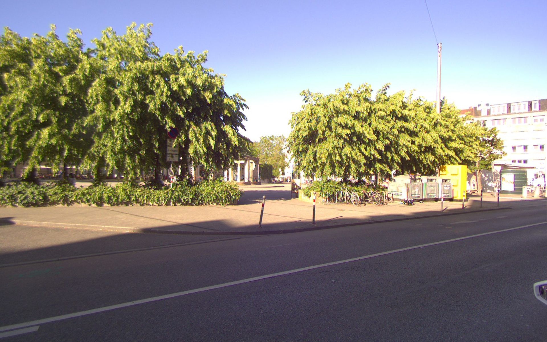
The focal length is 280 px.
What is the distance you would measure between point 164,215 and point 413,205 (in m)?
12.3

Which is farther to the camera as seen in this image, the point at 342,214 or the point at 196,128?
the point at 196,128

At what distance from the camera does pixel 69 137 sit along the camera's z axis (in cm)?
1187

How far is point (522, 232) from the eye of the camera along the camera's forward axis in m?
7.91

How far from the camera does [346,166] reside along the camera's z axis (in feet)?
53.6

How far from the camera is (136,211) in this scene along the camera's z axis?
1102 cm

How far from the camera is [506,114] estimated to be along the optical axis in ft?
216

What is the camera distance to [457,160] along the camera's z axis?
22.1 metres

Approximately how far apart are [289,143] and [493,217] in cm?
1085

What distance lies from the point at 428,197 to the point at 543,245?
1252 cm

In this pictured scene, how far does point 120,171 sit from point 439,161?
836 inches

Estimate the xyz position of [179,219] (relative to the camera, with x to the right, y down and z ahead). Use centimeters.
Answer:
(-321, 149, 935)

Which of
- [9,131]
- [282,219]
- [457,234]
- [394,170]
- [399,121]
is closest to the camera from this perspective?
[457,234]

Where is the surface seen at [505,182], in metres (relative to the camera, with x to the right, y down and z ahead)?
(25.54, 1.03, 31.11)

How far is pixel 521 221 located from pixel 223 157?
12708 mm

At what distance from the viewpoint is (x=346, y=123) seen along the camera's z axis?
15.4 metres

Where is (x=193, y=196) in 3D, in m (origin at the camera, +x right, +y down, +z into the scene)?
(-4.01, 1.11, 13.73)

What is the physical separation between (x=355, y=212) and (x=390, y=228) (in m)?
3.36

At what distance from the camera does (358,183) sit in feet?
55.5

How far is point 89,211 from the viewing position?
1053 centimetres

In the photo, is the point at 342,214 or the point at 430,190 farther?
the point at 430,190

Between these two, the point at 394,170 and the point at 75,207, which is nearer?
the point at 75,207

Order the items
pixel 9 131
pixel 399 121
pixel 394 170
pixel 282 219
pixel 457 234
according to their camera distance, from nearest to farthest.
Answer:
pixel 457 234 < pixel 282 219 < pixel 9 131 < pixel 399 121 < pixel 394 170
